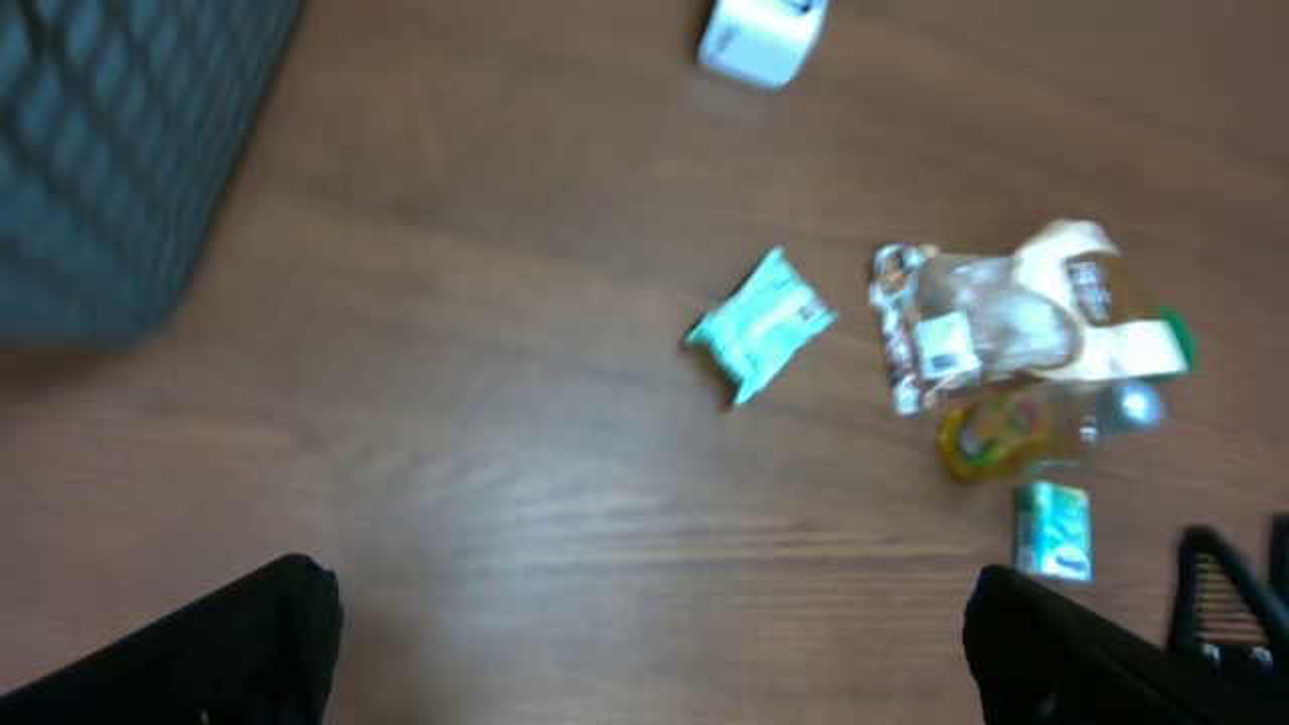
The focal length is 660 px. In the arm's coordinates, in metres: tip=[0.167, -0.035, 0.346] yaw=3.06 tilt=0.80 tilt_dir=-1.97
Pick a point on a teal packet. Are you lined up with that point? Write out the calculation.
Teal packet: at (768, 321)
Spot straight below the gripper: (474, 566)
Offset right in the picture ≈ 0.207 m
Offset up in the picture ≈ 0.184 m
Picture right, in the arm's axes = (cos(yaw), sin(yaw)) = (cos(3.06), sin(3.06)) = (-0.997, 0.082)
Picture up, in the arm's axes = (-sin(yaw), cos(yaw)) = (-0.082, -0.997)
Move = offset right × picture right + offset up × picture up = 0.207 × (-0.997, 0.082) + 0.184 × (-0.082, -0.997) = (-0.221, -0.166) m
New position = tip + move = (0.167, -0.035) + (-0.221, -0.166) = (-0.054, -0.201) m
Length of the move = √((-0.221)² + (-0.166)²) = 0.276 m
Lined up (within 0.02 m)? 0.276 ≥ 0.02, so no
